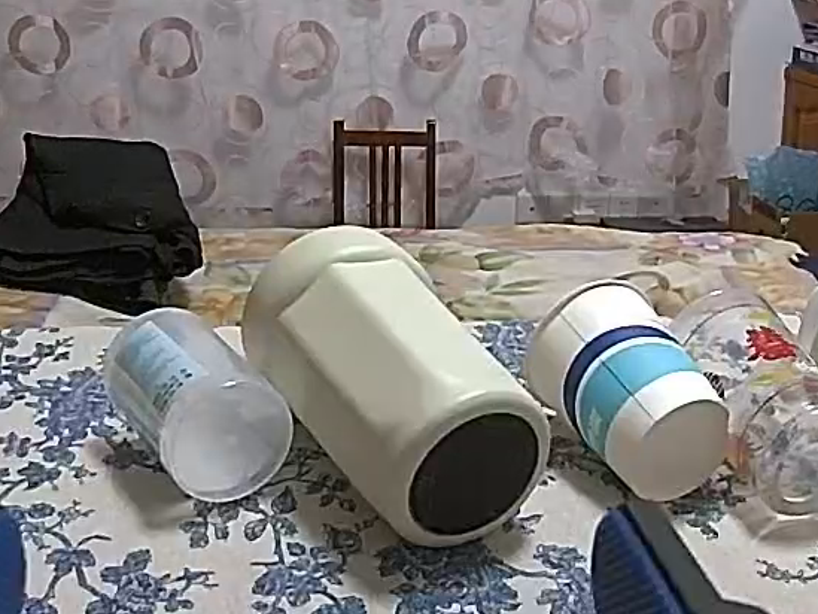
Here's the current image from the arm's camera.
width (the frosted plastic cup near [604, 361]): 5.6 cm.
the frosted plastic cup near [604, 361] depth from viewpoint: 36.2 cm.
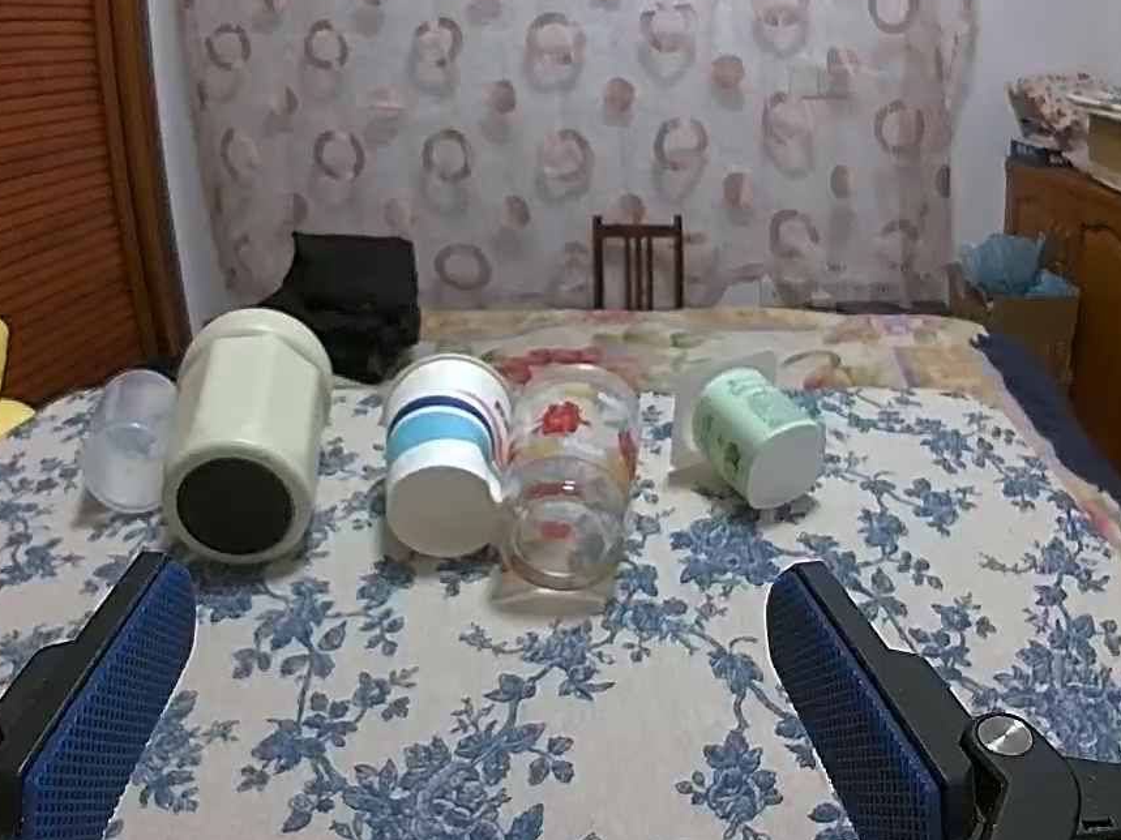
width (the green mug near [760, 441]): 4.9 cm.
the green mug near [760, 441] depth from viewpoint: 34.3 cm.
